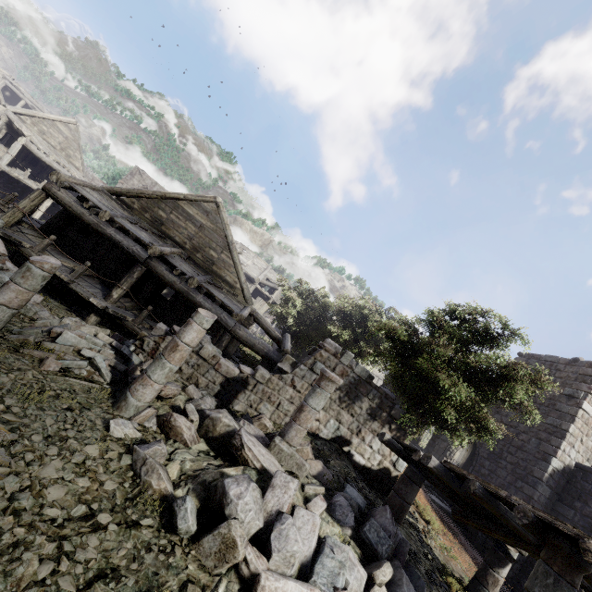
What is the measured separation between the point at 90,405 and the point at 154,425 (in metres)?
1.35

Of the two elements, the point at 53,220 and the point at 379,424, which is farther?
the point at 53,220

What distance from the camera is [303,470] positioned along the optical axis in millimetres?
6418

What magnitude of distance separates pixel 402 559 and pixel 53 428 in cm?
749

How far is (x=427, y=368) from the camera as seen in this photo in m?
9.23

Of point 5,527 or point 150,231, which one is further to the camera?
point 150,231

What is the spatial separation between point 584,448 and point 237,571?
16771mm

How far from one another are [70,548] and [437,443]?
19.8m

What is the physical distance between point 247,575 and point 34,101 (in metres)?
54.7

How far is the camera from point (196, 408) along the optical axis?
7.68 metres

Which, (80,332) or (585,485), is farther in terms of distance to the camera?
(585,485)

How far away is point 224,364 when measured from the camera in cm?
937

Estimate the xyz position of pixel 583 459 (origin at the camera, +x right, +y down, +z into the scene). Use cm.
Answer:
(1286, 731, 1326)

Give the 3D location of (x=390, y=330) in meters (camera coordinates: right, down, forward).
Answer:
(4.00, 1.46, 12.49)

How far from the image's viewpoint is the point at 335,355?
1025 centimetres

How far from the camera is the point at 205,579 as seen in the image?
4.01 m

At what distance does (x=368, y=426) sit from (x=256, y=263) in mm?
26916

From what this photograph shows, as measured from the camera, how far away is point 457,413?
372 inches

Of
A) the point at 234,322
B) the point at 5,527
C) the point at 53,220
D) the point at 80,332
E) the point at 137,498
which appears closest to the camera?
the point at 5,527

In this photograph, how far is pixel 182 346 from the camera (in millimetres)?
6605

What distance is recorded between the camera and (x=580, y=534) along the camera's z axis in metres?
4.27

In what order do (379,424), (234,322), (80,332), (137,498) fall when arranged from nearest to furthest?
(137,498)
(80,332)
(379,424)
(234,322)

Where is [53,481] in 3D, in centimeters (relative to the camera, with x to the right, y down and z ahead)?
(-339, 259, 414)
